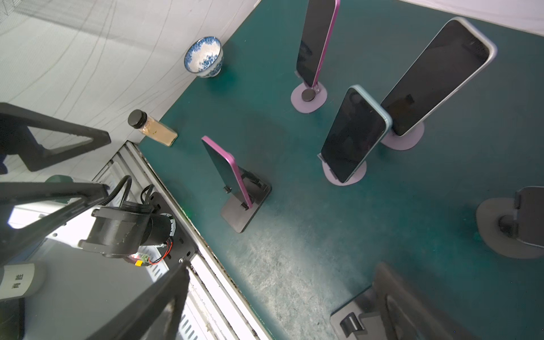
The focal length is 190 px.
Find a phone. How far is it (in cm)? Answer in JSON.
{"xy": [459, 51], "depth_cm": 23.3}
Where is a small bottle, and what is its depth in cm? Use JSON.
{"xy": [157, 131], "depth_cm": 49.3}
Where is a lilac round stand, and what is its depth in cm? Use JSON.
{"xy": [403, 143], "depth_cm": 37.2}
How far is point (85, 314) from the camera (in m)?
0.44
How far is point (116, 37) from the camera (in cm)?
45.0
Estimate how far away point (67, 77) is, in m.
0.43
